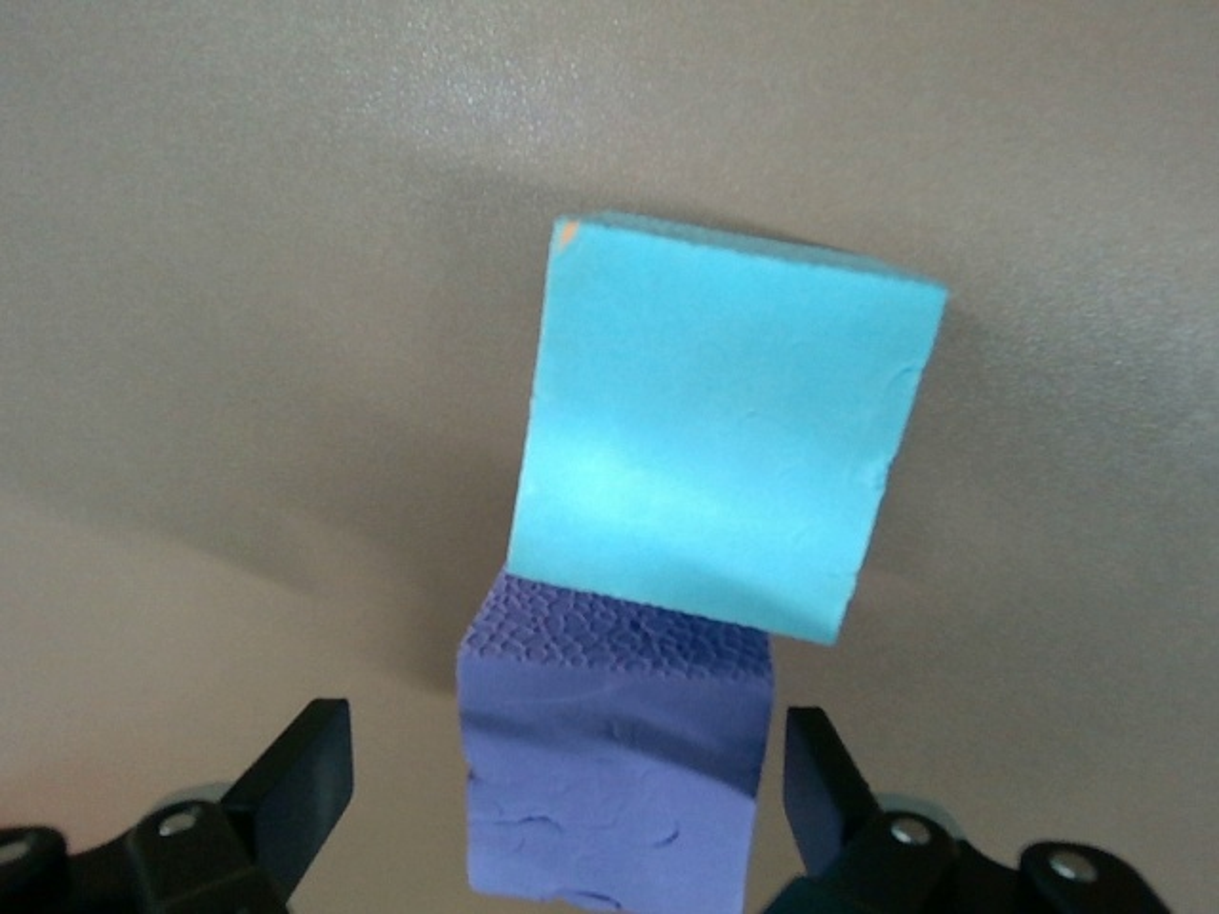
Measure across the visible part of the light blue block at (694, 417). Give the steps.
Real size: about 5.7 cm
Edge pixels: (535, 383), (891, 460)
Size in pixels = sqrt((891 - 535)^2 + (460 - 383)^2) = 364 px
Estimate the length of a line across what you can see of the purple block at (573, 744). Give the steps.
Real size: about 5.7 cm
Edge pixels: (464, 729), (758, 771)
Size in pixels = sqrt((758 - 464)^2 + (771 - 729)^2) = 297 px
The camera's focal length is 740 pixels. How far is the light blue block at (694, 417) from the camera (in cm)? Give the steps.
Depth = focal length * real size / size in pixels = 740 * 5.7 / 364 = 11.6 cm
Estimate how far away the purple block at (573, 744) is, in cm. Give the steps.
Depth = focal length * real size / size in pixels = 740 * 5.7 / 297 = 14.2 cm
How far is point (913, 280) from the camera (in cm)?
10.9
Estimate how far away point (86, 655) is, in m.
0.225
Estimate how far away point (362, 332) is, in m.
0.180
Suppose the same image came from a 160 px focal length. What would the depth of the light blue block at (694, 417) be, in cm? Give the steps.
Depth = focal length * real size / size in pixels = 160 * 5.7 / 364 = 2.5 cm
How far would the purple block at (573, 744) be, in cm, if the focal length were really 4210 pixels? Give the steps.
Depth = focal length * real size / size in pixels = 4210 * 5.7 / 297 = 80.8 cm
